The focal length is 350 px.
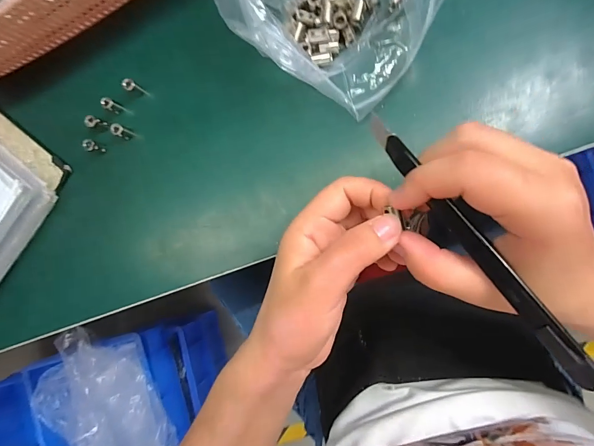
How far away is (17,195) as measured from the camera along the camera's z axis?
28.1 centimetres

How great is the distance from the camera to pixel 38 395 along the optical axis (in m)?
0.748

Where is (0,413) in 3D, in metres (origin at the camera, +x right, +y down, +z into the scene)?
(-0.751, 0.481, 0.906)

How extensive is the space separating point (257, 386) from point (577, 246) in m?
0.168

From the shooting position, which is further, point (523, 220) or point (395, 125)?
point (395, 125)

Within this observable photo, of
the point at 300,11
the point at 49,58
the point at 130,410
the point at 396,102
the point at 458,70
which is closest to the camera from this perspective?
the point at 300,11

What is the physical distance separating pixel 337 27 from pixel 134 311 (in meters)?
0.744

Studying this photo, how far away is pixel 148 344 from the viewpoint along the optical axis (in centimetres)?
76.2

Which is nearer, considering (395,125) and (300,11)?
(300,11)

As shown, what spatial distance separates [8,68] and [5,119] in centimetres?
4.6

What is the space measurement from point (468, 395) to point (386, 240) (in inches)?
8.02

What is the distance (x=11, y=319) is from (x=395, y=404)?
1.132ft

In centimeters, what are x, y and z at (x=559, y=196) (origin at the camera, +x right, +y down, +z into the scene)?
(10.5, -1.1, 13.6)

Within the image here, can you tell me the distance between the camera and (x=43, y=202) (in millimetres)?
299

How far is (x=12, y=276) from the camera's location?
0.312 meters

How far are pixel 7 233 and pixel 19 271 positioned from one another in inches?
1.68

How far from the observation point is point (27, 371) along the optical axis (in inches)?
30.96

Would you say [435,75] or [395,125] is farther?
[395,125]

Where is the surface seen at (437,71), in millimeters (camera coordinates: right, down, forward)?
(228, -245, 551)

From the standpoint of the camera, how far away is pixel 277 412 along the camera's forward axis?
218 millimetres

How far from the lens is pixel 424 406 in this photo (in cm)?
29.0

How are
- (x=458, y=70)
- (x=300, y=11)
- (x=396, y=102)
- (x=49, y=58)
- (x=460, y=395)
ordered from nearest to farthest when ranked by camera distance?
(x=300, y=11)
(x=460, y=395)
(x=49, y=58)
(x=458, y=70)
(x=396, y=102)

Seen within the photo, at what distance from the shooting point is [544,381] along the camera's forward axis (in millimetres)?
320
